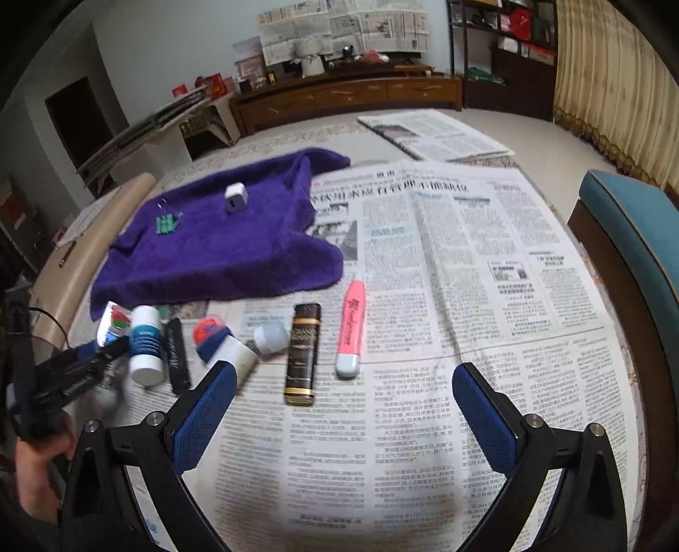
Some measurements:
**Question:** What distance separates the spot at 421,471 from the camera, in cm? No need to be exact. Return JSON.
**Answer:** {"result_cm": 13}

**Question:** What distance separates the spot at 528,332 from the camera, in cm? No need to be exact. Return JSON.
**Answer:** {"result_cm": 17}

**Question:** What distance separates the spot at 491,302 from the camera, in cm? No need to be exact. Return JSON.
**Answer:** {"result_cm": 19}

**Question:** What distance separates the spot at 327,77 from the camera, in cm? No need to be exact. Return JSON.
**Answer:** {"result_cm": 146}

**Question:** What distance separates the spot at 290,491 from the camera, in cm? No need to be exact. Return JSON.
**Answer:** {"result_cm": 13}

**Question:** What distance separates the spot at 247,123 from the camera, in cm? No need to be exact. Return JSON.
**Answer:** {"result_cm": 172}

